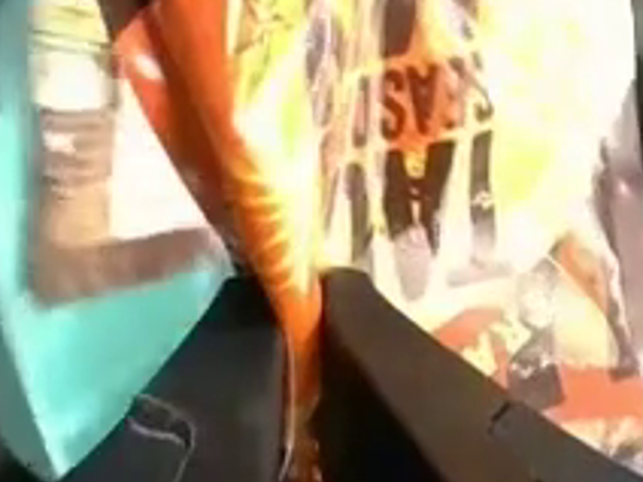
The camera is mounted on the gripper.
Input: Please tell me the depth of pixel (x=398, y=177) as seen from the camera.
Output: 11.1cm
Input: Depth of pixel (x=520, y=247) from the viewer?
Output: 12.7cm
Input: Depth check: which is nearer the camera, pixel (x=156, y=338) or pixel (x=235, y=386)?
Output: pixel (x=235, y=386)
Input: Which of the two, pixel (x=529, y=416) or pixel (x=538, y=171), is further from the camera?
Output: pixel (x=538, y=171)
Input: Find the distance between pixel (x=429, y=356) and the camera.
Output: 8.5cm
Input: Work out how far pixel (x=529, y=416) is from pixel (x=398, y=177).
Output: 4.2cm
